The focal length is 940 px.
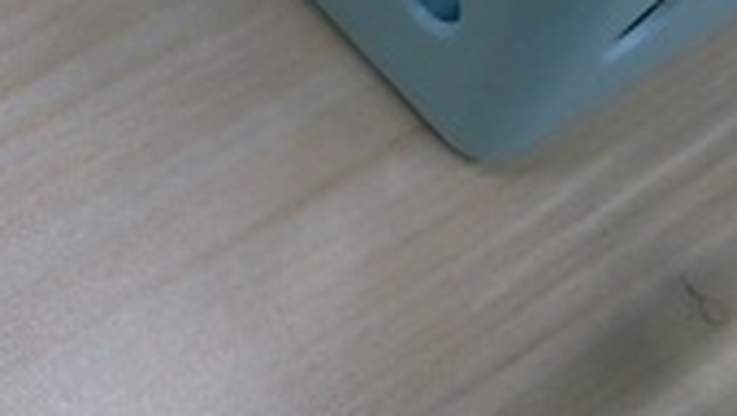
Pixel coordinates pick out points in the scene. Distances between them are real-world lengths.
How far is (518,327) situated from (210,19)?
0.172 ft

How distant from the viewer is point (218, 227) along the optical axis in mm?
106

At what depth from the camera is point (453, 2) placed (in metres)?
0.102

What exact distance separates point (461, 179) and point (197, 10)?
0.128ft

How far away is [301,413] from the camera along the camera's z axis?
98 millimetres

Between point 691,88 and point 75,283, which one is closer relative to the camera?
point 75,283

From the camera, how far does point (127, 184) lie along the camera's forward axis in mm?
106

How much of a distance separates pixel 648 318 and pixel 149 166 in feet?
0.191

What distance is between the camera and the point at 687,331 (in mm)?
110

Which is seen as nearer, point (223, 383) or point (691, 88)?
point (223, 383)

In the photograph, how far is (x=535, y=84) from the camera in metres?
0.099

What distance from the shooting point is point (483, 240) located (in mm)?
110

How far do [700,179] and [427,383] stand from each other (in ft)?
0.138

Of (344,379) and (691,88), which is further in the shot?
(691,88)

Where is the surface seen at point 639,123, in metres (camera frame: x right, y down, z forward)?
(0.032, -0.010, 0.121)

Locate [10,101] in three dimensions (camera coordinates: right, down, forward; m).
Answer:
(-0.043, -0.013, 0.108)

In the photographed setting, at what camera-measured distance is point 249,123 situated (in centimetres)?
11.2

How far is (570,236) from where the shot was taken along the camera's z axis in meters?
0.113

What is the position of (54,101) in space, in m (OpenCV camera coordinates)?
(-0.038, -0.013, 0.109)

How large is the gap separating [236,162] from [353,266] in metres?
0.018
